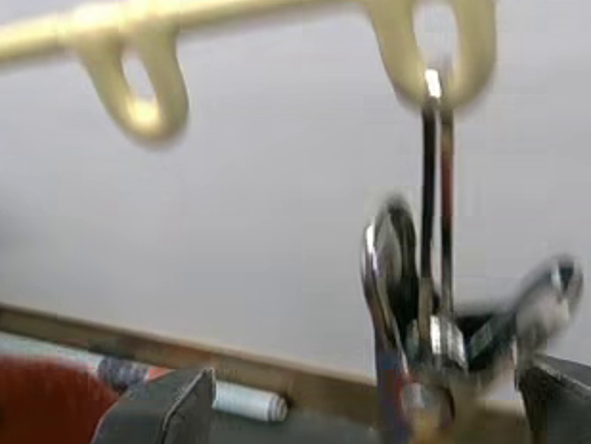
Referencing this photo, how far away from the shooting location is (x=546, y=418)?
0.314ft

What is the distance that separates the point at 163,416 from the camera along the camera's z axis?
0.080 m

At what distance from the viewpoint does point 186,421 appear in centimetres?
8.3

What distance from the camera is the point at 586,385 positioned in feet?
0.284

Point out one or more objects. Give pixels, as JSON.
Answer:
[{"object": "free clip", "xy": [414, 370]}]
